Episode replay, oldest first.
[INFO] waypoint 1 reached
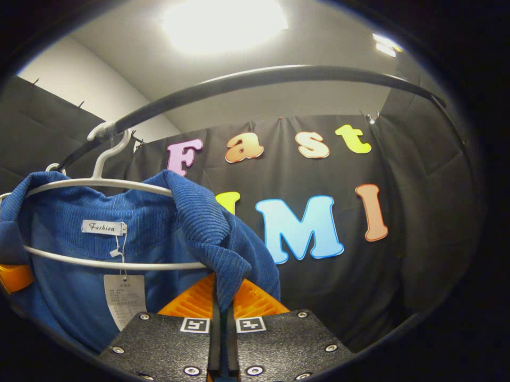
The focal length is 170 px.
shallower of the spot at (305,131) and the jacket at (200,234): jacket at (200,234)
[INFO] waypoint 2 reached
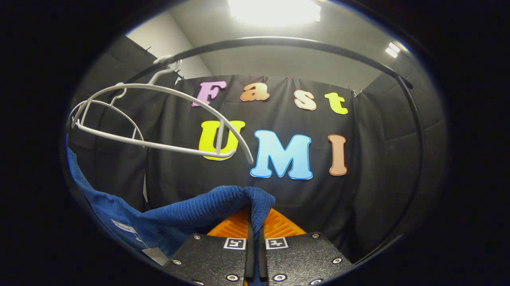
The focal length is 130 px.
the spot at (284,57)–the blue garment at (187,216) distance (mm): 2466
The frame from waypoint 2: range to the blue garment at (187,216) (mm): 99
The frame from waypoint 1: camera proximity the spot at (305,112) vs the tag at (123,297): tag at (123,297)
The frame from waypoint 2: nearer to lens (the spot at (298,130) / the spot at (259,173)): spot at (259,173)
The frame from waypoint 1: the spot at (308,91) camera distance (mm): 1867
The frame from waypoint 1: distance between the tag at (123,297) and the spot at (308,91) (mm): 2580
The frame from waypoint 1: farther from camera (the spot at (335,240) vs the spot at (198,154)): spot at (198,154)
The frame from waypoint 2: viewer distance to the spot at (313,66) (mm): 1731
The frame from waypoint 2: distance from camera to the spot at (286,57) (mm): 1662
